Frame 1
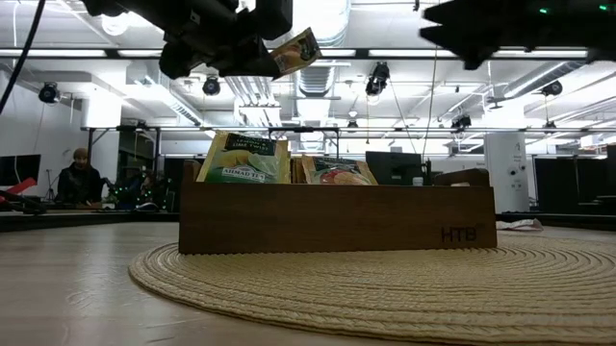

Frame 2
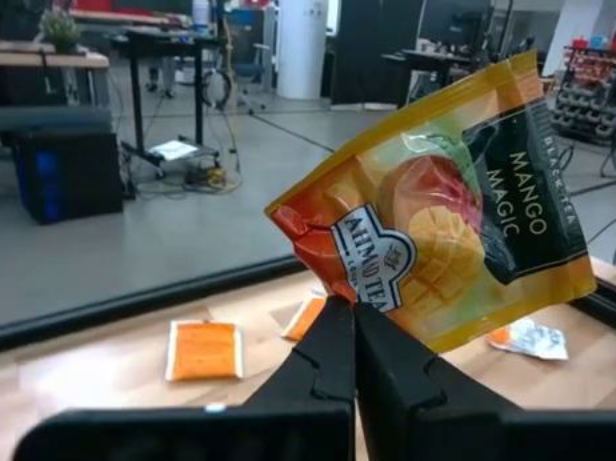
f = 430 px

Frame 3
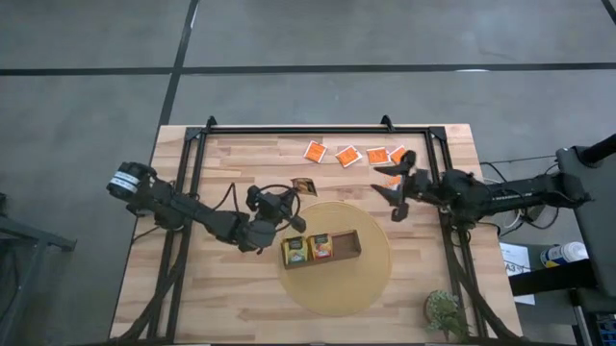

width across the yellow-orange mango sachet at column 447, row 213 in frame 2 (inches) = 2.9
